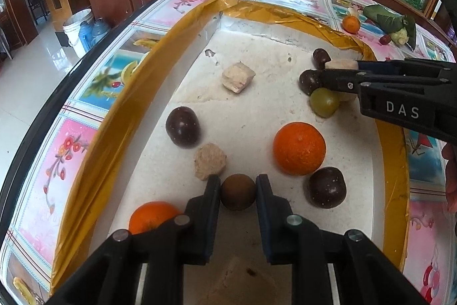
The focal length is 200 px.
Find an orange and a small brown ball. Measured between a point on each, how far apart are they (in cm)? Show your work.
Orange: pixel (299, 148), depth ~ 11.8 cm
Small brown ball: pixel (237, 192), depth ~ 10.8 cm
Difference across the image ~ 4.4 cm
Depth difference = 11.8 - 10.8 = 1.0 cm
Straight-line distance = sqrt(difference across the image**2 + depth difference**2) = sqrt(4.4**2 + 1.0**2) = 4.5 cm
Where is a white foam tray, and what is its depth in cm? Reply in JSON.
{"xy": [273, 59], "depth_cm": 20.2}
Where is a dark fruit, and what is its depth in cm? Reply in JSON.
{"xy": [326, 187], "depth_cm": 11.2}
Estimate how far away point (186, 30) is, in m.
0.159
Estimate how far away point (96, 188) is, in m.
0.090
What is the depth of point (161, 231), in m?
0.066
